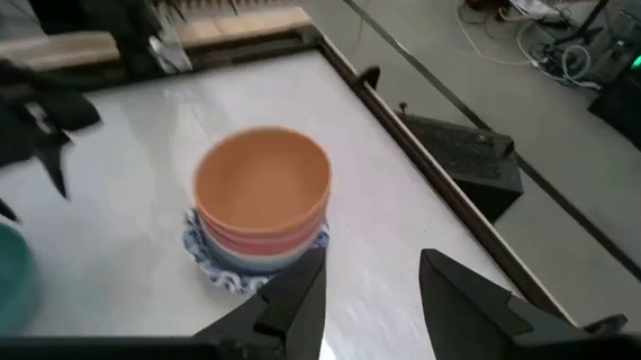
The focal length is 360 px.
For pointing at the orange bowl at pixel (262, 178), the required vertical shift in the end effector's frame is down.
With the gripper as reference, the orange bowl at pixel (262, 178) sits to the left.
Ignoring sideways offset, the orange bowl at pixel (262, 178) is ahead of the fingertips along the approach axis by 33.2 centimetres.
